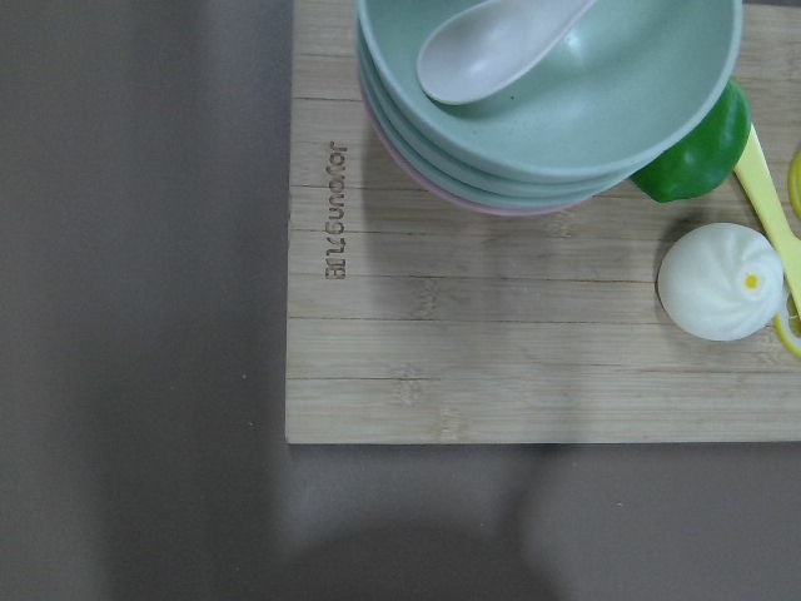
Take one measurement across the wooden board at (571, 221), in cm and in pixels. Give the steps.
True size ≈ 24.8 cm
Edge pixels: (290, 221), (756, 221)
Size in the image = 756 - 290 = 466 px
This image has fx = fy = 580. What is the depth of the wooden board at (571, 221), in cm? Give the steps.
Depth = focal length × true size / size in the image = 580 × 24.8 / 466 = 30.9 cm
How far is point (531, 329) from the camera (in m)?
0.30
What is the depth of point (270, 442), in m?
0.31
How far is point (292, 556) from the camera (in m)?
0.31
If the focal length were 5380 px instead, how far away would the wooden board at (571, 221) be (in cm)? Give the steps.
Depth = focal length × true size / size in the image = 5380 × 24.8 / 466 = 286.3 cm
